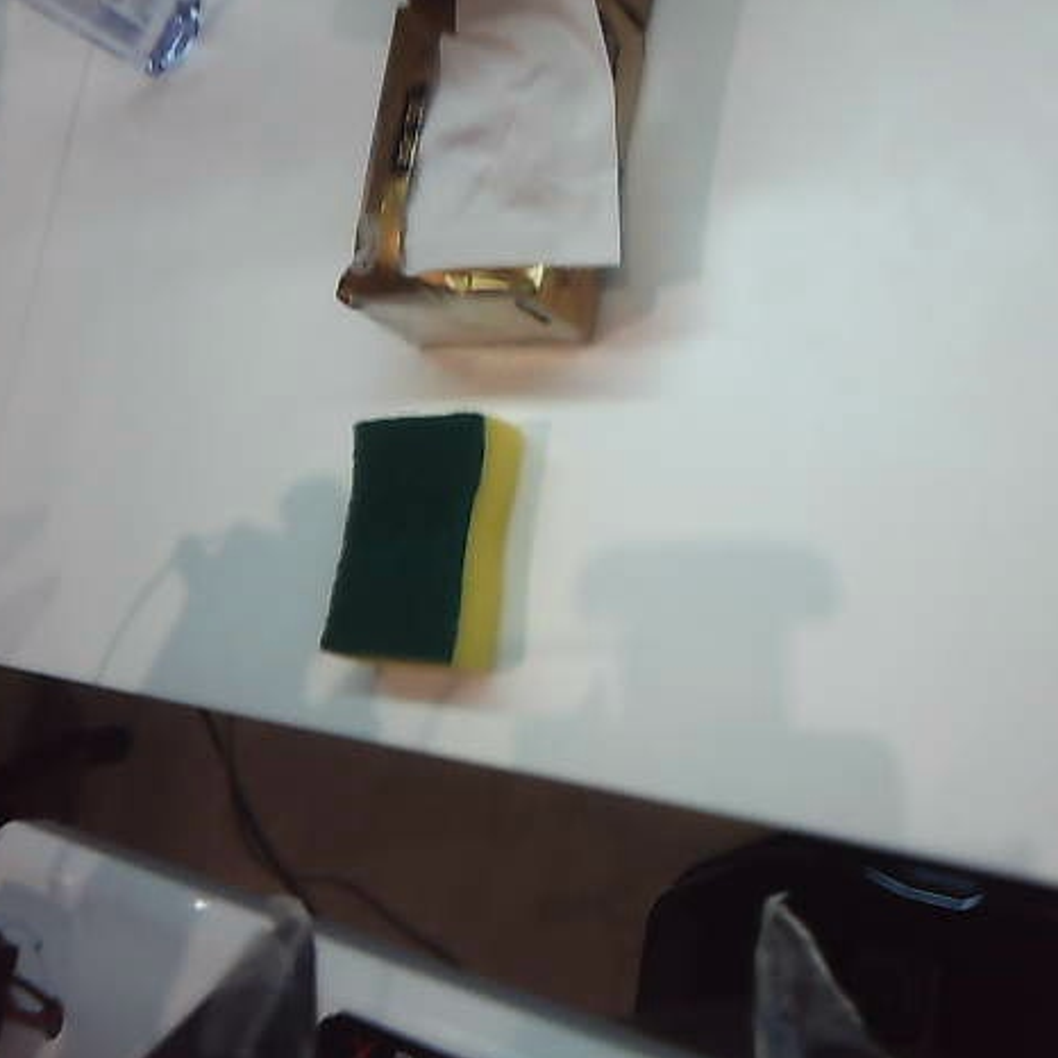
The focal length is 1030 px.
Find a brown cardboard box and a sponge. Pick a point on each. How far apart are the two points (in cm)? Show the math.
Brown cardboard box: at (541, 305), depth ≈ 39.1 cm
Sponge: at (434, 477), depth ≈ 41.7 cm
Gap across the image ≈ 7.9 cm
Depth gap = 41.7 - 39.1 = 2.6 cm
Distance = sqrt(gap across the image^2 + depth gap^2) = sqrt(7.9^2 + 2.6^2) = 8.3 cm
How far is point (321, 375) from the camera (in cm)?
51.0
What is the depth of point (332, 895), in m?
1.499
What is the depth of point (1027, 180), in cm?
34.2
